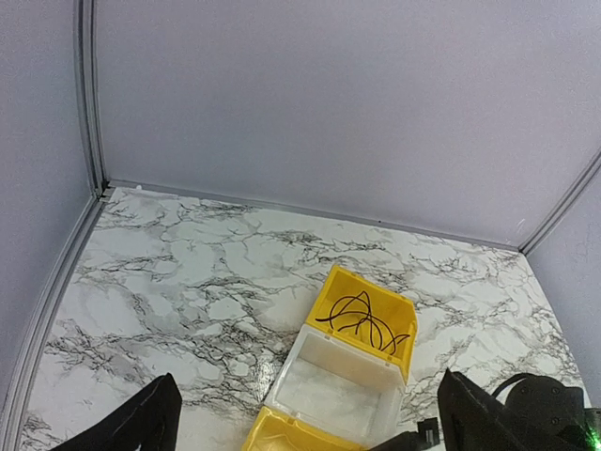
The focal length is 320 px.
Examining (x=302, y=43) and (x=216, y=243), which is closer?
(x=302, y=43)

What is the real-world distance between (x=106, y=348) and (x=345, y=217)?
53.1 cm

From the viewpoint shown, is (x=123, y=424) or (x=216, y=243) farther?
(x=216, y=243)

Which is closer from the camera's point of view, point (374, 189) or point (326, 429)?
point (326, 429)

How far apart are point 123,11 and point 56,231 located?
1.298 ft

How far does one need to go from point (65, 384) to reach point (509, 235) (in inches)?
42.18

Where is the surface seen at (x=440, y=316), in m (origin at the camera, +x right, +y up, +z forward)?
(0.262, -0.164, 0.566)

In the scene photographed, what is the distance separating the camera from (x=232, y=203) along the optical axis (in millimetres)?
631

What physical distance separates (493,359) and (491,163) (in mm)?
427

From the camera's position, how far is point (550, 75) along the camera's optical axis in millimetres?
470

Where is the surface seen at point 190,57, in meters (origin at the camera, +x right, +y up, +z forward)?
(-0.192, 0.288, 0.448)

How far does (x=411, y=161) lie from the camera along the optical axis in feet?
2.032

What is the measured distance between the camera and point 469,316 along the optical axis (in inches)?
23.02

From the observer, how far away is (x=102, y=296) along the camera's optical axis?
412mm

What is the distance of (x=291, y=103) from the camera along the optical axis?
52.3 cm

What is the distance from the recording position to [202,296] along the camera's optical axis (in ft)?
1.534

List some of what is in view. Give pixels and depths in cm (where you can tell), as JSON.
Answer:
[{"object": "white bin", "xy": [337, 387], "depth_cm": 41.9}, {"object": "black cable", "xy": [369, 317]}]

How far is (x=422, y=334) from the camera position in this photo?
1.719 feet
